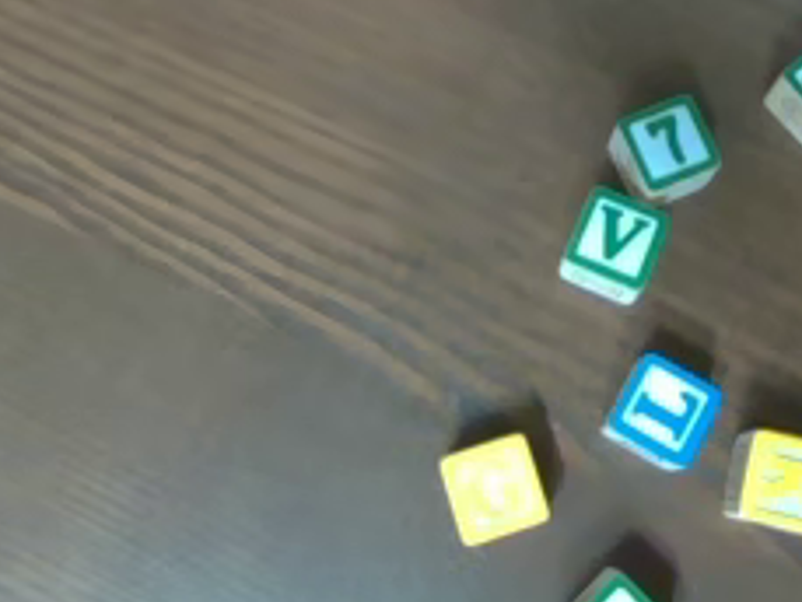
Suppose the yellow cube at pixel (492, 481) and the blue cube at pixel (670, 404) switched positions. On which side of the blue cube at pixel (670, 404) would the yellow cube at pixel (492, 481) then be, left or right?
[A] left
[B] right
B

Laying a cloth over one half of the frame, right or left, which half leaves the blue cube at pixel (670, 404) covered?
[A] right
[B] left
A

